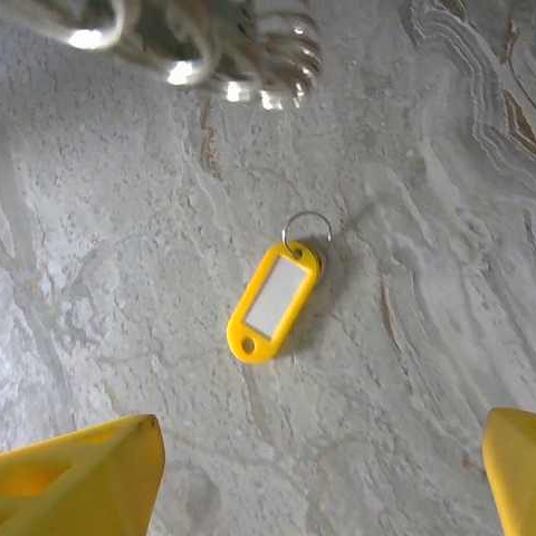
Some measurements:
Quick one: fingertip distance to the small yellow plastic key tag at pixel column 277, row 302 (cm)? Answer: around 7.3 cm
